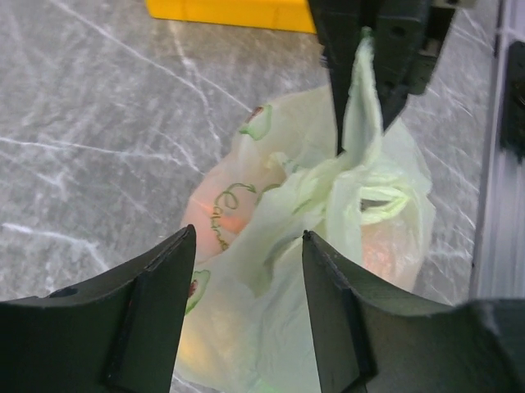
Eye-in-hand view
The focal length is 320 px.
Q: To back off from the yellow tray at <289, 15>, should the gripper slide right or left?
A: Left.
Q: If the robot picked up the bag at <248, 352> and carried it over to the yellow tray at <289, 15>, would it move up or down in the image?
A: Up.
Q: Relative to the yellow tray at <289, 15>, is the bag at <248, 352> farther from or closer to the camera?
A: Closer.
